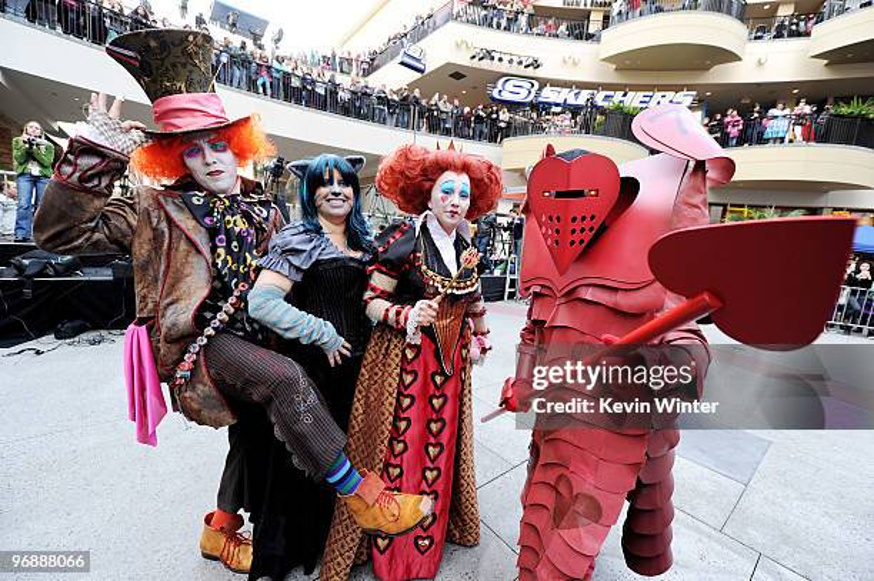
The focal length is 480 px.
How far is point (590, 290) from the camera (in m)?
1.418
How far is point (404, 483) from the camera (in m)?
1.800
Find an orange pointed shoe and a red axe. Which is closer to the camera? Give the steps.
Orange pointed shoe: pixel (386, 507), depth ≈ 160.6 cm
Red axe: pixel (747, 280), depth ≈ 98.5 cm
Comparison: 98.5 < 160.6
Closer to the camera: red axe
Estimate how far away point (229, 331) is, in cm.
162.8
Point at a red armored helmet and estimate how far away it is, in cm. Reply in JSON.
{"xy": [576, 200], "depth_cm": 136.5}
